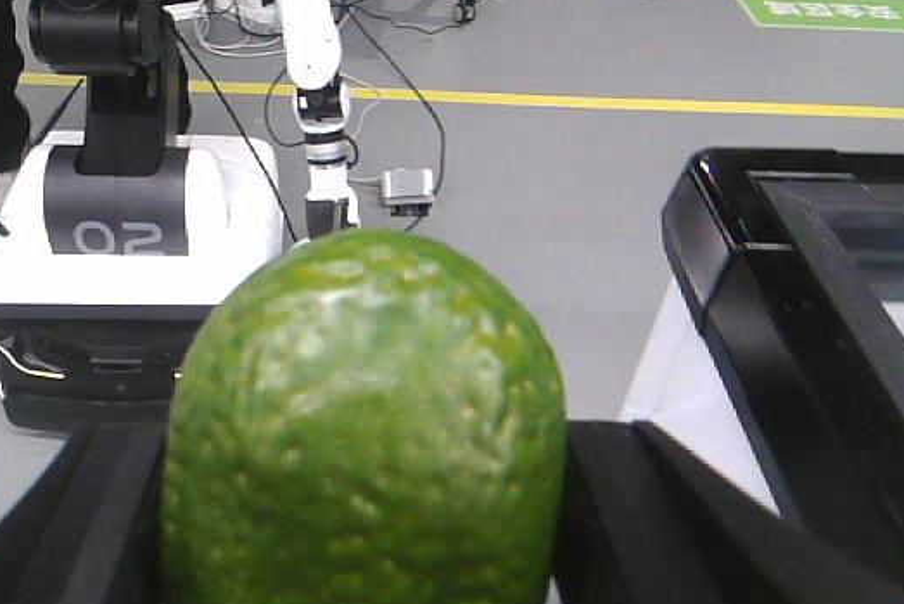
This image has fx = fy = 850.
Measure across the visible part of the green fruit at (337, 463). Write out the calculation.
Actual size ≈ 4.9 cm
Opposite edges: (165, 463), (564, 463)
Apparent size = 564 - 165 = 399 px
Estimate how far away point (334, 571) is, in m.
0.095
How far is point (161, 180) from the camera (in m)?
1.291
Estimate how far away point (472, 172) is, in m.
2.085
